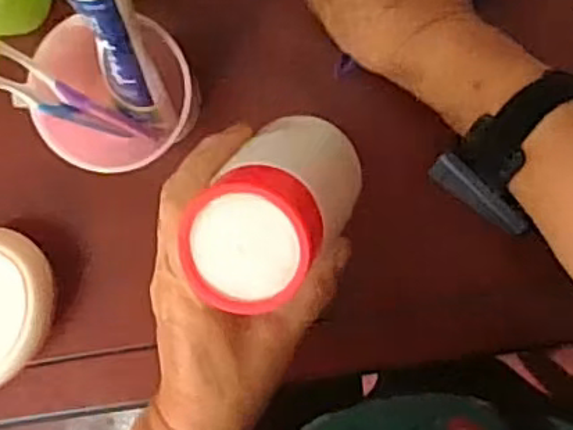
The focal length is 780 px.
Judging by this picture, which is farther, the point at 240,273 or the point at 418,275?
the point at 418,275

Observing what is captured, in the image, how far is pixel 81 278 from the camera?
596 millimetres

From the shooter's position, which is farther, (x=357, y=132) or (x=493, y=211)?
(x=357, y=132)

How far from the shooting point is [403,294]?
0.587 metres

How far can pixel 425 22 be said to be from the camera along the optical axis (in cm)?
44.9

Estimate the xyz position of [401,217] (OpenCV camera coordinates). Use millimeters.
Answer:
(85, 2, 578)

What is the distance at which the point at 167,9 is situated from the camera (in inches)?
21.71

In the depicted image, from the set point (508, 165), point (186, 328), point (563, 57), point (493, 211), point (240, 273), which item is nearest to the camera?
point (240, 273)

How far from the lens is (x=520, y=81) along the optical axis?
415 millimetres

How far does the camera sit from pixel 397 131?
22.30 inches

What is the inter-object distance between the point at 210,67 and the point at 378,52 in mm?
158

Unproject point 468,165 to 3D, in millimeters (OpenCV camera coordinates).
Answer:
(108, -29, 466)

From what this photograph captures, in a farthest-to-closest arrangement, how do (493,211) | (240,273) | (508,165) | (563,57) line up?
(563,57) → (493,211) → (508,165) → (240,273)

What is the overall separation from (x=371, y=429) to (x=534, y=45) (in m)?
0.280

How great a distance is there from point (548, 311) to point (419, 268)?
0.314 ft

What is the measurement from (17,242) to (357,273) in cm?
25.0

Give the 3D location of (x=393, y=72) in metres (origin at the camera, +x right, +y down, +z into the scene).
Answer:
(0.063, -0.083, 0.457)

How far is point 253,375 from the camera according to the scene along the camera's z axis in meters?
0.381

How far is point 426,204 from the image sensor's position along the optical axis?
57.0 centimetres

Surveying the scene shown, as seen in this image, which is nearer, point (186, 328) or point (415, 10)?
point (186, 328)

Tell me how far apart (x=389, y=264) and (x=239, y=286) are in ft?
0.888

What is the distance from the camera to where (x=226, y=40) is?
56.9cm

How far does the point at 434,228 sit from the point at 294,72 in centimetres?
15.4
